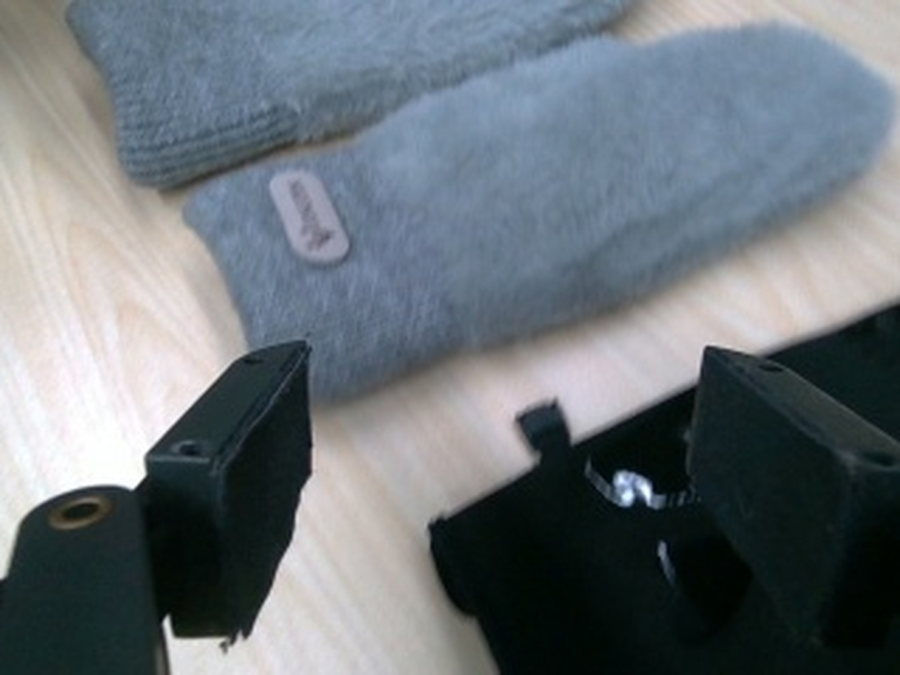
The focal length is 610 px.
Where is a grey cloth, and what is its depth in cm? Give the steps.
Location: (563, 178)
Endpoints: (237, 301), (876, 76)
Size in pixels = √((876 − 237)² + (301 − 76)²) = 677 px
Real size ≈ 21.3 cm
Distance = focal length × real size / size in pixels = 610 × 21.3 / 677 = 19.2 cm
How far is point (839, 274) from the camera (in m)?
0.201
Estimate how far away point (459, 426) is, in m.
0.186
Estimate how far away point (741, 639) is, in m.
0.147
